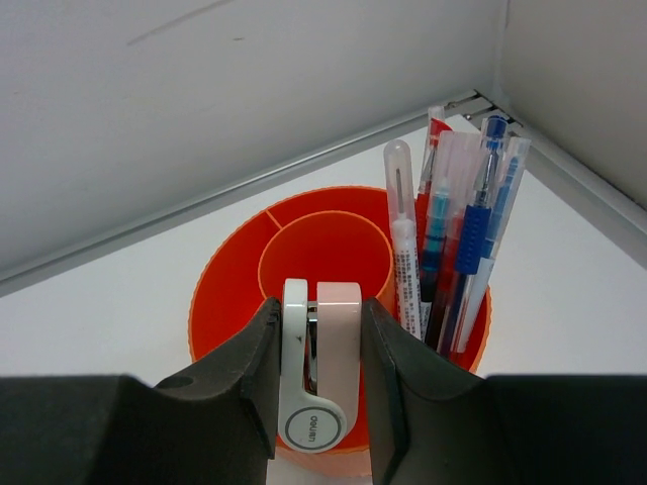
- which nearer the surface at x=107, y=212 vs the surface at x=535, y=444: the surface at x=535, y=444
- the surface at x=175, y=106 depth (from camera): 37 cm
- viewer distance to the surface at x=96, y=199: 40 cm
